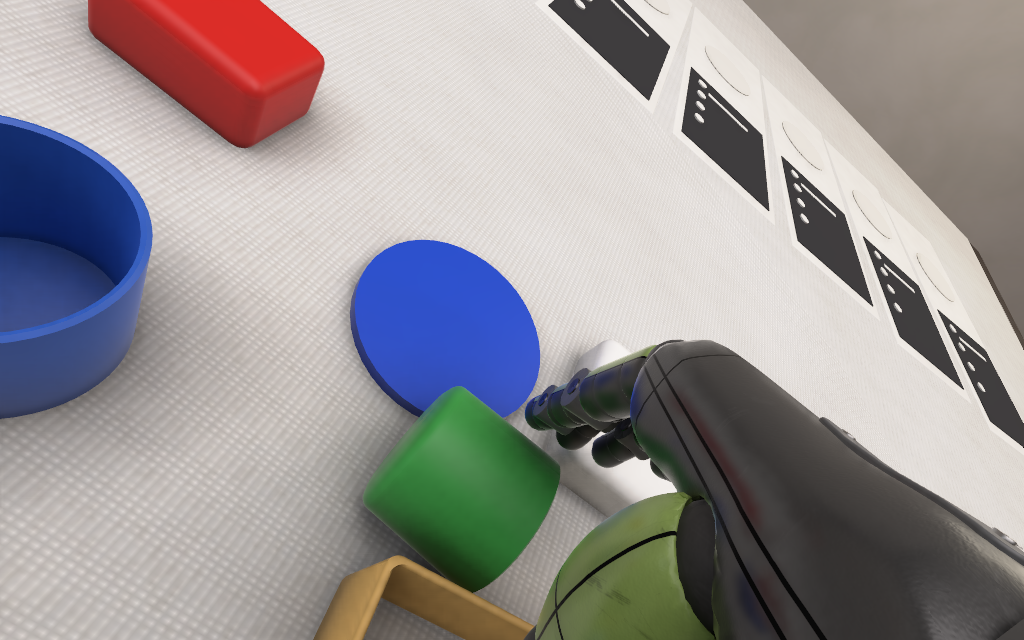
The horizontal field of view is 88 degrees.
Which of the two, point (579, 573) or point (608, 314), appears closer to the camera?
point (579, 573)

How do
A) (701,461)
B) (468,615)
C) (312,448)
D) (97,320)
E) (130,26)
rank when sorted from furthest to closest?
(130,26) > (312,448) > (468,615) > (97,320) > (701,461)

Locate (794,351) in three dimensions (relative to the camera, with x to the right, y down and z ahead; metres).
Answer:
(0.275, 0.031, 0.512)

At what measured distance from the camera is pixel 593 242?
0.407 m

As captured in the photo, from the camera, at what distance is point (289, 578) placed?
0.624 ft

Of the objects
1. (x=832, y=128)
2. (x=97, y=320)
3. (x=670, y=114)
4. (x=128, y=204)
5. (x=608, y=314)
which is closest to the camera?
(x=97, y=320)

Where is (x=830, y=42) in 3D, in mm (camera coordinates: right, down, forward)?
(1098, -956, 1817)

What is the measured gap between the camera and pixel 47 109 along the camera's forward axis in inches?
8.77

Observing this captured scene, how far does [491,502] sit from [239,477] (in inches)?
3.73

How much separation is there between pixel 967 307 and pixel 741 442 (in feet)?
4.223

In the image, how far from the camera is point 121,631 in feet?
0.523

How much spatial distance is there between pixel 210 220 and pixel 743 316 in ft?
1.418

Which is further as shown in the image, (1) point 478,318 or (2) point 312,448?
(1) point 478,318

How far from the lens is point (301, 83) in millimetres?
269

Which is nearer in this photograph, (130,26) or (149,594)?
(149,594)

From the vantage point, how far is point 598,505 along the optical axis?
0.913 ft

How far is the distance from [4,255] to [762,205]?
0.693 metres

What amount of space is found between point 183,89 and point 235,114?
0.028 meters

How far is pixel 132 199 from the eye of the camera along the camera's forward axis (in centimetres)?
16.6

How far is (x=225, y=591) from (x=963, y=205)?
2.615 m

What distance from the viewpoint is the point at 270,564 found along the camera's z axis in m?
0.189

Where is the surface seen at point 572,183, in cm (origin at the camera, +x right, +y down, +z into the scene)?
(5.0, -11.2, 43.2)

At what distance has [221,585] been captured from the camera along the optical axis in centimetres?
17.8
